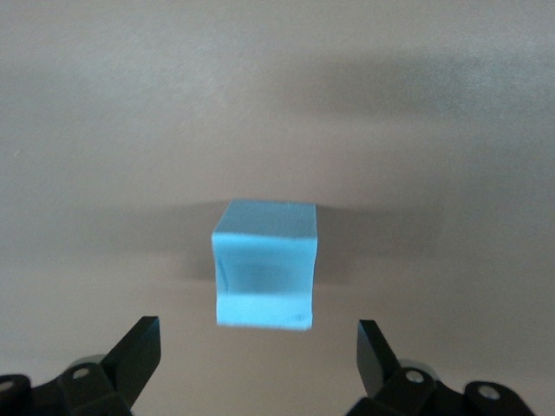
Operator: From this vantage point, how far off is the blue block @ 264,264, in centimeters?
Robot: 18.2 cm
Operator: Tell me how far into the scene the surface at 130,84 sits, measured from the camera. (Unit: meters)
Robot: 0.211 m
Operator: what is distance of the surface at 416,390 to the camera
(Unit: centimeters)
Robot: 9.9 cm
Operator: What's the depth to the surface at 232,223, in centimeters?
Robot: 19.3 cm
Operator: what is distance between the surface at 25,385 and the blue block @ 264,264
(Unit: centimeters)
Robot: 10.9 cm
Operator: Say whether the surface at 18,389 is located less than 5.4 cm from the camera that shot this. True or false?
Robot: false
